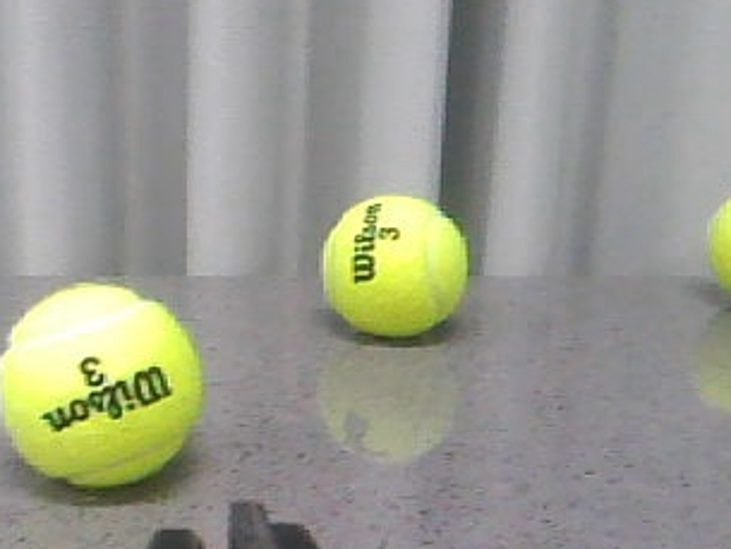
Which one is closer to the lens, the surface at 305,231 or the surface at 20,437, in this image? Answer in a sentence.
The surface at 20,437 is closer to the camera.
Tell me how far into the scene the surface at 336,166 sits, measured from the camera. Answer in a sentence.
The camera is 67.0cm from the surface at 336,166.
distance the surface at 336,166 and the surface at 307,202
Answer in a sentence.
The distance is about 2.6cm.
